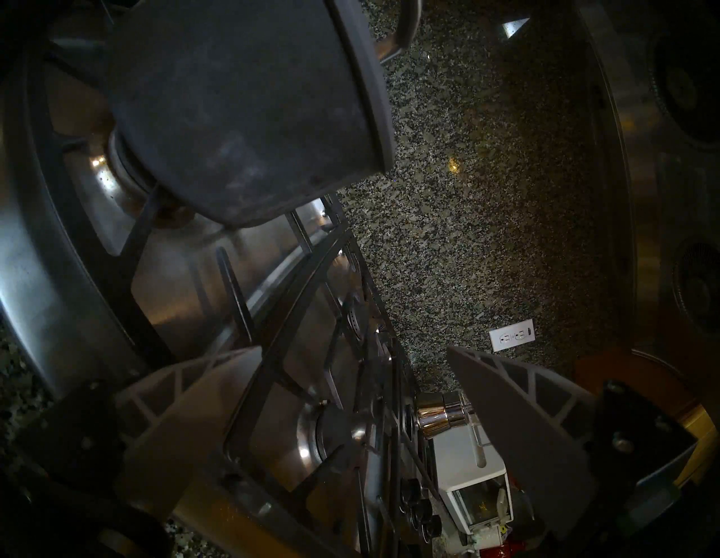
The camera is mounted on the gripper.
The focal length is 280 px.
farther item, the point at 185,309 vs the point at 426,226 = the point at 426,226
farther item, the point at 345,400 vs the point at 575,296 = the point at 575,296
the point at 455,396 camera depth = 58.0 cm
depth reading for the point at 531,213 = 55.5 cm
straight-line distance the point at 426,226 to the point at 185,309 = 53.3 cm
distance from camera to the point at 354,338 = 39.1 cm
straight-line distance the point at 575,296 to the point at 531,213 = 25.4 cm
